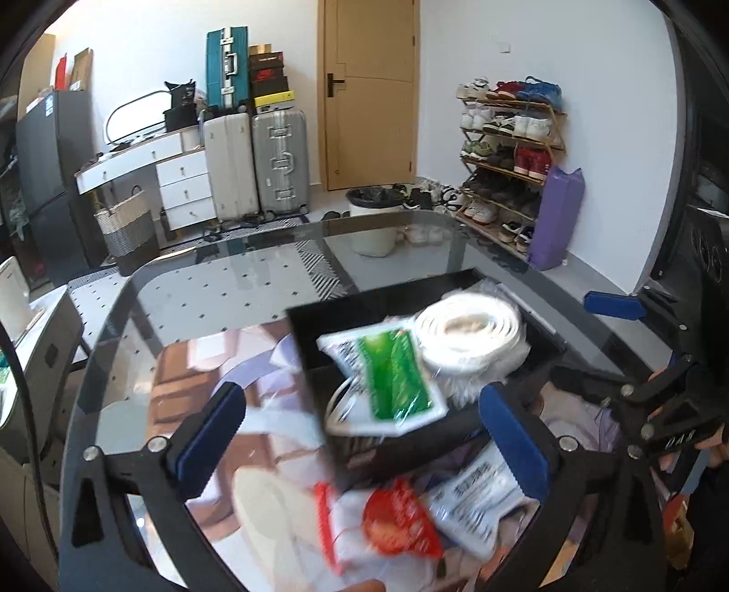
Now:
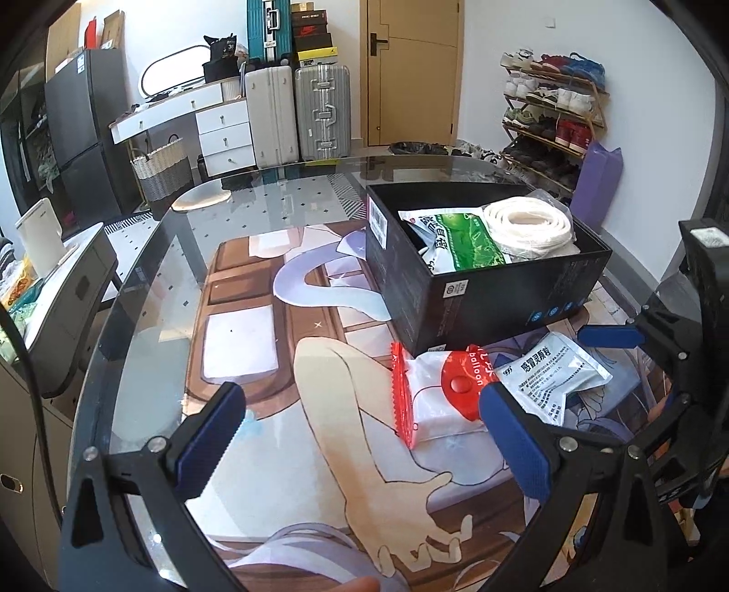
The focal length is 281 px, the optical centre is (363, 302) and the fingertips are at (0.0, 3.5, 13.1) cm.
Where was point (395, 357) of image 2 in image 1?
[319, 497]
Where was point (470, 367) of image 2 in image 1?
[392, 510]
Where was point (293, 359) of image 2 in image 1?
[231, 490]
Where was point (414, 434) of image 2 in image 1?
[339, 566]
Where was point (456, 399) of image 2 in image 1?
[376, 541]
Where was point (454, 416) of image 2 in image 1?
[375, 553]
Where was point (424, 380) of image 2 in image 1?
[345, 522]
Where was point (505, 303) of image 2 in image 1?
[434, 434]
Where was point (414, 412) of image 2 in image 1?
[336, 551]
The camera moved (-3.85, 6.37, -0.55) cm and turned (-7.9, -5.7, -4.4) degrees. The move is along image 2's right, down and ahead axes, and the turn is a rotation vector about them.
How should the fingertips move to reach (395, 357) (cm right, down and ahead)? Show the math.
In image 1: (319, 497)
Lens distortion: too large to triangulate
Depth ≈ 15.8 cm
Right of the camera = (x − centre x) × depth ÷ focal length = (395 − 363) × 15.8 ÷ 281 = 1.8 cm
Down from the camera = (y − centre y) × depth ÷ focal length = (357 − 302) × 15.8 ÷ 281 = 3.1 cm
Offset = (right, down, depth) − fingertips = (1.8, 3.1, 15.8) − (0.0, 3.5, 13.1) = (1.8, -0.4, 2.7) cm
Between the fingers? no
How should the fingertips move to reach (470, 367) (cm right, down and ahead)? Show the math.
In image 1: (392, 510)
Lens distortion: too large to triangulate
Depth ≈ 14.6 cm
Right of the camera ≈ 6.0 cm
Down from the camera ≈ 3.6 cm
Offset = (right, down, depth) − fingertips = (6.0, 3.6, 14.6) − (0.0, 3.5, 13.1) = (6.0, 0.1, 1.5) cm
Between the fingers? no
